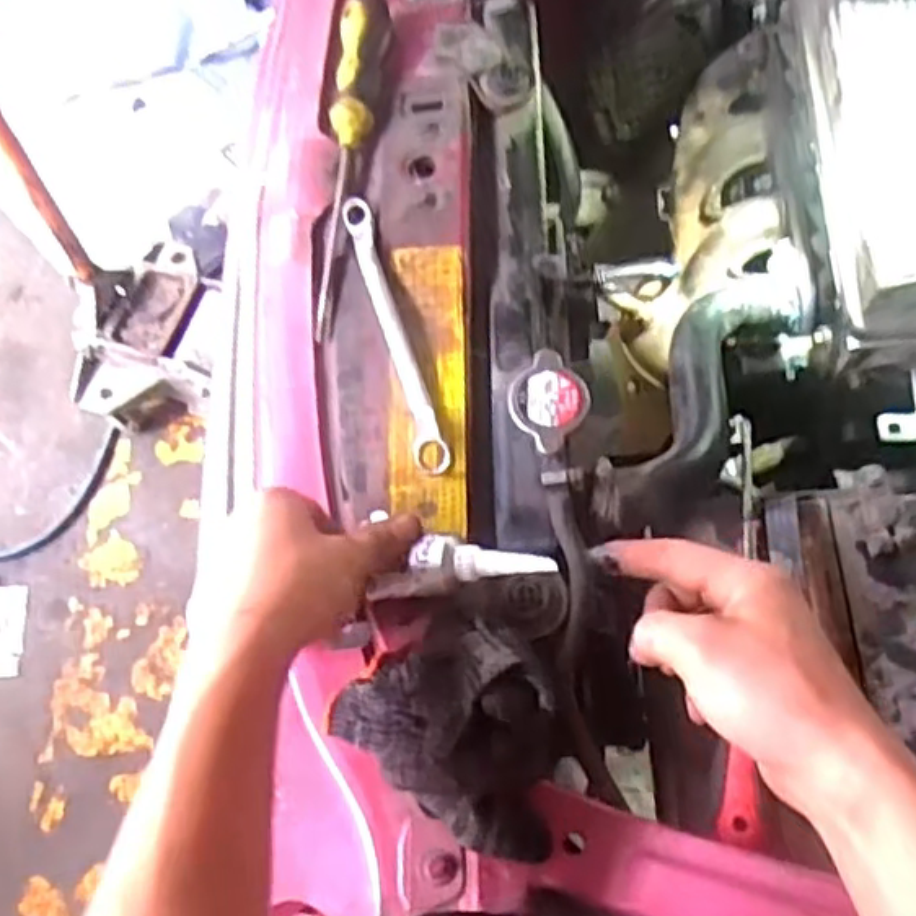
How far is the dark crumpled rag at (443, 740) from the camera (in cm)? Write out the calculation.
Opposite edges: (473, 616), (473, 851)
True size ~ 11.5 cm
Size in pixels = 851 - 616 = 235 px
Focal length ~ 950 px
Distance = focal length * true size / size in pixels = 950 * 11.5 / 235 = 46.5 cm
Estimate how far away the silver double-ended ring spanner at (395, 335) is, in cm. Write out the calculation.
Opposite edges: (349, 198), (439, 476)
True size ~ 17.3 cm
Size in pixels = sqrt((439 - 349)**2 + (476 - 198)**2) = 292 px
Distance = focal length * true size / size in pixels = 950 * 17.3 / 292 = 56.3 cm
